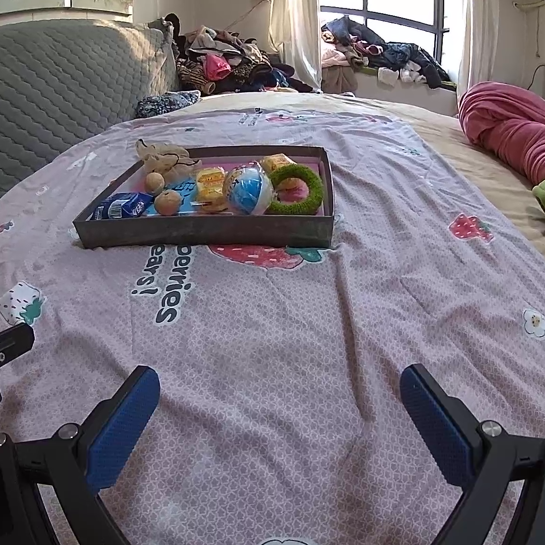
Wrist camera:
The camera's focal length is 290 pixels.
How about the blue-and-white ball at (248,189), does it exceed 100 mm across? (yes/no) No.
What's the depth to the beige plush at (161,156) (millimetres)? It's 368 mm away.
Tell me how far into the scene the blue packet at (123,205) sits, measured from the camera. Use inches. Its depth is about 12.0 in.
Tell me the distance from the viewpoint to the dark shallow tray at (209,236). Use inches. It's 11.1 in away.
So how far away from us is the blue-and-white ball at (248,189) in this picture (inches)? I'd estimate 10.2 in.
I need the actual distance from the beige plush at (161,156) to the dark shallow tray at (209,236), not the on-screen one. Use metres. 0.191 m
